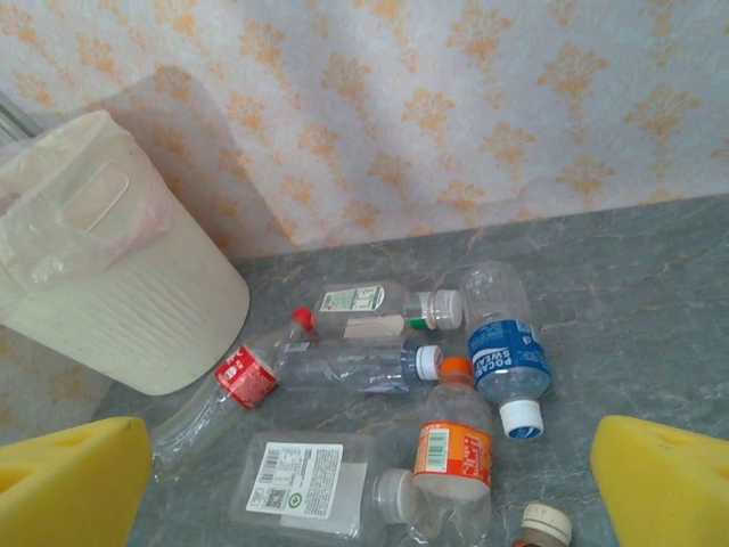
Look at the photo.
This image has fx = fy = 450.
What would the blue-labelled bottle at (x=513, y=375) measure tip to tip? [millimeters]
160

What's the grasp width for the blue-labelled bottle at (x=513, y=375)? [millimeters]
58

So how far away from us is the blue-labelled bottle at (x=513, y=375) in this picture? [millimeters]
356

Judging from the image, how far is the blue label at (x=505, y=344) from the orange-capped bottle at (x=451, y=473)? [millimeters]
110

